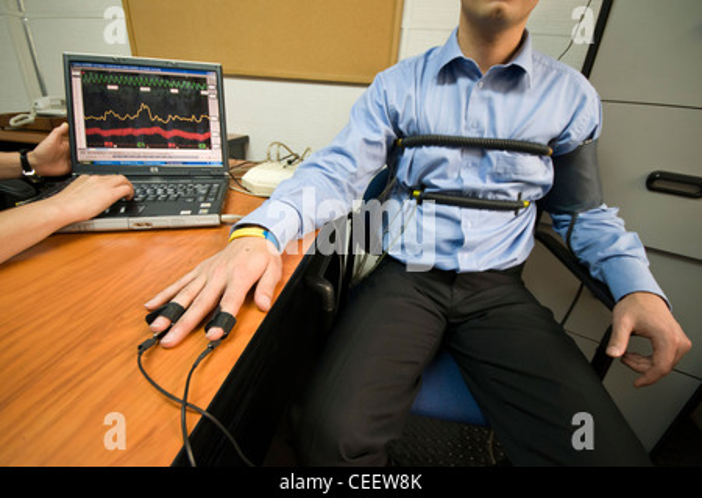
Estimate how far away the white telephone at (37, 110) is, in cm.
126.5
